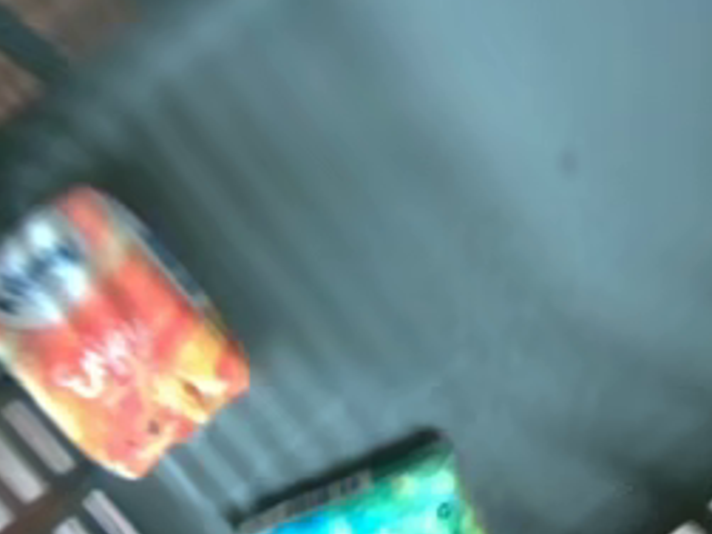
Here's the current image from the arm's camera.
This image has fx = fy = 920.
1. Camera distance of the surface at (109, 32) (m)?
0.282 m or so.
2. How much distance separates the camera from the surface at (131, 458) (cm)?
Its depth is about 27.6 cm.
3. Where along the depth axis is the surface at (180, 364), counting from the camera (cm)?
27.8 cm from the camera.
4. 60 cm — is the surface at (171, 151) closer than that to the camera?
Yes
